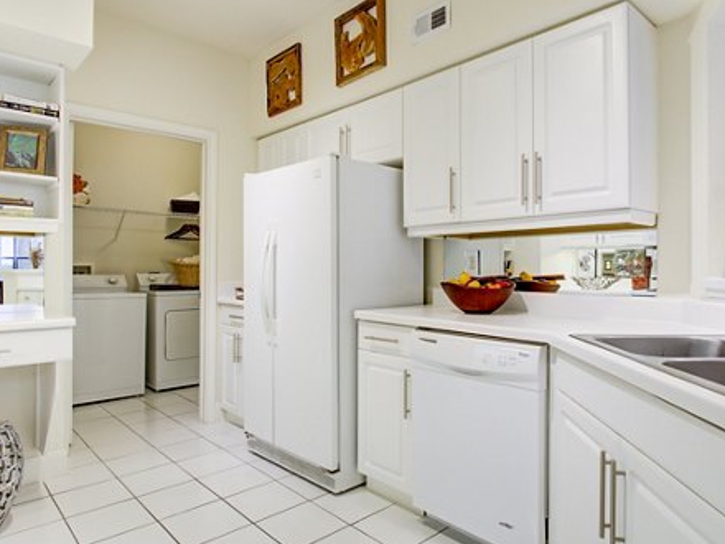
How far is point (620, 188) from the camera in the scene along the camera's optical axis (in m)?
1.90

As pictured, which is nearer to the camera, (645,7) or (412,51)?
(645,7)

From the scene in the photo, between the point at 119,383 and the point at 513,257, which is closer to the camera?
the point at 513,257

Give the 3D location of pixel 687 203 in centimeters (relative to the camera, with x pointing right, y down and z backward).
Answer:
(137, -29, -202)

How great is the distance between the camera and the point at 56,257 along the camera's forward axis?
115 inches

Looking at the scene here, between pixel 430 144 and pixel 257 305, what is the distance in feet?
4.43

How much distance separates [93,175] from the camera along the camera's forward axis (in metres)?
4.64

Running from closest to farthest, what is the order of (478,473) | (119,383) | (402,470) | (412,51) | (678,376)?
(678,376) < (478,473) < (402,470) < (412,51) < (119,383)

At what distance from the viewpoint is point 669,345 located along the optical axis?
5.09 feet

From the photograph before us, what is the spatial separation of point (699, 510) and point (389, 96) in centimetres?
251

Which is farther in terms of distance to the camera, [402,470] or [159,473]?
[159,473]

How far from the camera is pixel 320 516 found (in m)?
2.22

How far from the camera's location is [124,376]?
4203 millimetres

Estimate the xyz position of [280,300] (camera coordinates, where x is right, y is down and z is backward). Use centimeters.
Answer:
(-45, 16, -270)

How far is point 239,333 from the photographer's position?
3.42 metres

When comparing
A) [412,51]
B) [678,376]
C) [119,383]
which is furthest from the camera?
[119,383]

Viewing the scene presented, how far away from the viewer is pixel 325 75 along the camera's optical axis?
3.26 meters

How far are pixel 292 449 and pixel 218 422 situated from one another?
1.23 metres

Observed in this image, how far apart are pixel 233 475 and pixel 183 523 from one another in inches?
20.5

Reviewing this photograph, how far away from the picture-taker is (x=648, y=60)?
203 cm

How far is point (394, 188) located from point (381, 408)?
1.21 metres

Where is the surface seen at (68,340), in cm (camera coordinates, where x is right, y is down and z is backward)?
(-144, 33, -238)

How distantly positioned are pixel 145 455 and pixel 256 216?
63.1 inches
